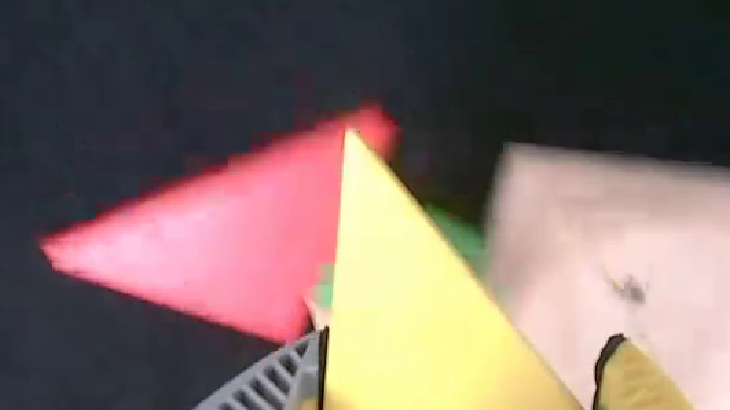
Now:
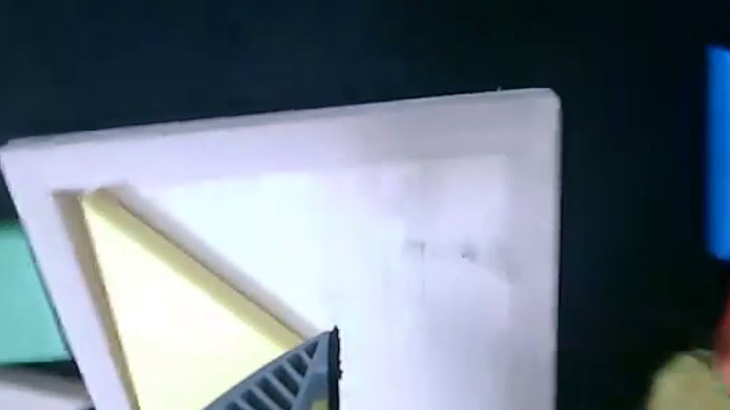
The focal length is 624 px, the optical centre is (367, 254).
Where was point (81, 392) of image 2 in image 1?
hidden
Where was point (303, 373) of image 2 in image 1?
on the gripper
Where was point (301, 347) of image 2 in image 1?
on the gripper
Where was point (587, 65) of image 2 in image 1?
out of view
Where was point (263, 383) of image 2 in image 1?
on the gripper
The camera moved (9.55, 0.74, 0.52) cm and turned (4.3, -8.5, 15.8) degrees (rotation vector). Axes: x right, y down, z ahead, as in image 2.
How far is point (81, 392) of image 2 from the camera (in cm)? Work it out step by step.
Match in image 1: hidden, so can't triangulate
Depth ≈ 17.1 cm
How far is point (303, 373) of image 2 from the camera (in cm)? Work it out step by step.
Match in image 1: it moves with the camera, so can't triangulate
Depth ≈ 11.7 cm
